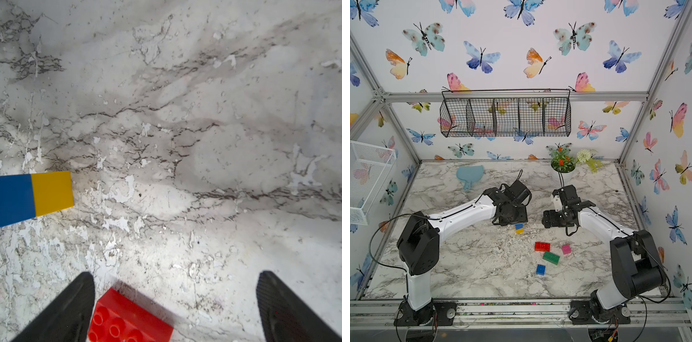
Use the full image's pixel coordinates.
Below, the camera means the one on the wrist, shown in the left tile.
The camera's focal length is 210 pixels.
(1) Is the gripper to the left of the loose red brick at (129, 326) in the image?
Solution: No
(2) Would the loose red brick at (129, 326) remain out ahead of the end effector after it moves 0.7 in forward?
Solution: Yes
